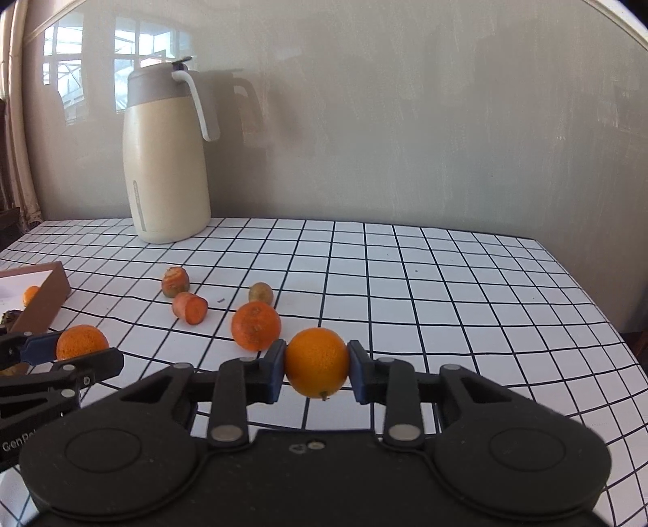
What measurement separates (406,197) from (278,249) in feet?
0.803

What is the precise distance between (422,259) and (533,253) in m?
0.231

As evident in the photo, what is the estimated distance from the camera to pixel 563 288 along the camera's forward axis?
0.335 metres

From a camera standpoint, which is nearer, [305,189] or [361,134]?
[361,134]

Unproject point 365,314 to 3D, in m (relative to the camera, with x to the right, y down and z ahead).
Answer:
(0.049, 0.039, 0.301)

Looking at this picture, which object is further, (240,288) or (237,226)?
(237,226)

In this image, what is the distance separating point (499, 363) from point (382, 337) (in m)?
0.118

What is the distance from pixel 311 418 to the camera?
20.1 cm

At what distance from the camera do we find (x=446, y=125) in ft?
1.387

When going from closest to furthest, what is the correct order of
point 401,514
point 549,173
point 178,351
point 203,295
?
point 401,514 → point 178,351 → point 203,295 → point 549,173

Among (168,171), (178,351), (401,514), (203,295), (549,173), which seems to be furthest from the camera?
(549,173)

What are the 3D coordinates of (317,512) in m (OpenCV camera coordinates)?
(0.000, 0.038, 0.037)

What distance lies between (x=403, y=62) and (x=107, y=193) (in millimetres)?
659

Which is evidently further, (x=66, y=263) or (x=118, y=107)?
(x=118, y=107)

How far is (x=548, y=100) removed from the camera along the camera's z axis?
1.161 feet

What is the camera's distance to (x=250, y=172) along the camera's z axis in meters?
0.506

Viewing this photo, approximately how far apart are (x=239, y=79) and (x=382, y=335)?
454mm

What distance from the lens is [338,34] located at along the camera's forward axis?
0.367 metres

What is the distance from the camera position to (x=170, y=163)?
1.237 ft

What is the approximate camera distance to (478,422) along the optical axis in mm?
56

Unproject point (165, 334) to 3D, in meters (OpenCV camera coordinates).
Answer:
(-0.148, 0.057, 0.269)

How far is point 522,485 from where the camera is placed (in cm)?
3.5

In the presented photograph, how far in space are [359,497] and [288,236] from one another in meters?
0.424
